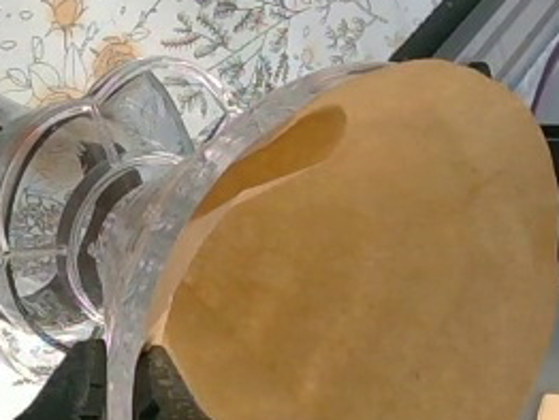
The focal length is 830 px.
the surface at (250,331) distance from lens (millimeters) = 196
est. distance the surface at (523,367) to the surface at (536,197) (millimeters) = 37
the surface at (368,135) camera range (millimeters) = 174
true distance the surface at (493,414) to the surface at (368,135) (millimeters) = 69
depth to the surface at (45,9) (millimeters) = 348
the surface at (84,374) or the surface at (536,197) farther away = surface at (536,197)
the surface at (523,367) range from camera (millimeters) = 191
